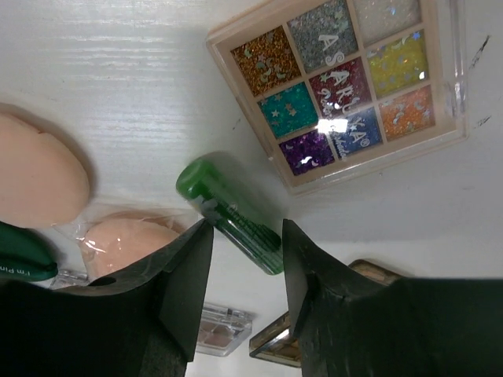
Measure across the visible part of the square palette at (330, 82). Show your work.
Actual size ≈ 7.5 cm
Edge pixels: (243, 110), (464, 40)
Apparent size = √((464 - 243)² + (110 - 40)²) = 232 px
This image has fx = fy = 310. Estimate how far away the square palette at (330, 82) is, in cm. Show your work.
Depth = focal length · actual size / apparent size = 310 · 7.5 / 232 = 10.0 cm
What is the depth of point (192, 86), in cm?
10.9
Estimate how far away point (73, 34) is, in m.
0.098
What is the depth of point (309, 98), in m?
0.108
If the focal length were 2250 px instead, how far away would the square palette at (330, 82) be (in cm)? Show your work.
Depth = focal length · actual size / apparent size = 2250 · 7.5 / 232 = 72.7 cm
